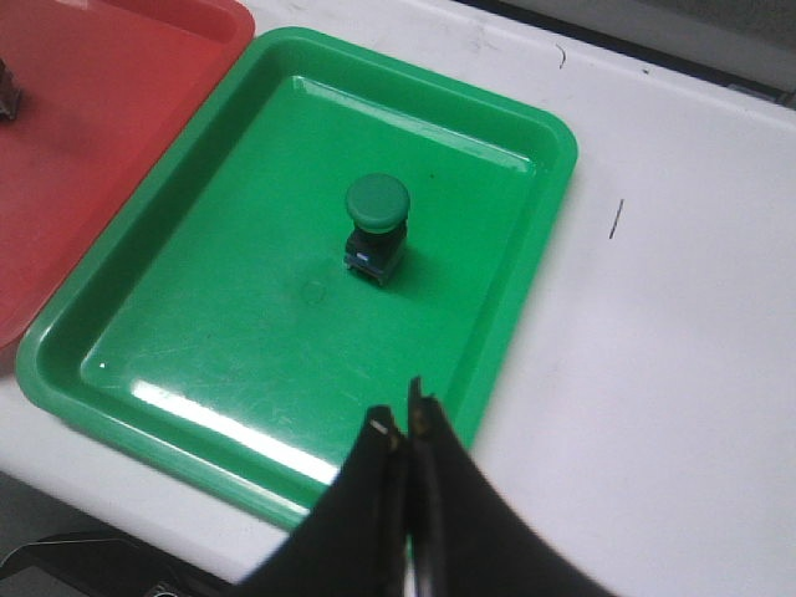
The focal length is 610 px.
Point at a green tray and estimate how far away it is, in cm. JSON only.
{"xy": [212, 341], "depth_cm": 38.1}
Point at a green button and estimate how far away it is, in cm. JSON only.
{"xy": [377, 199], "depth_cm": 34.9}
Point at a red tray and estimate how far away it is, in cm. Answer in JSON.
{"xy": [112, 74], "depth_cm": 47.9}
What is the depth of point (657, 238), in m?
0.441
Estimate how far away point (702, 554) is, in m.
0.344
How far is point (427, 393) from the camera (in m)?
0.375
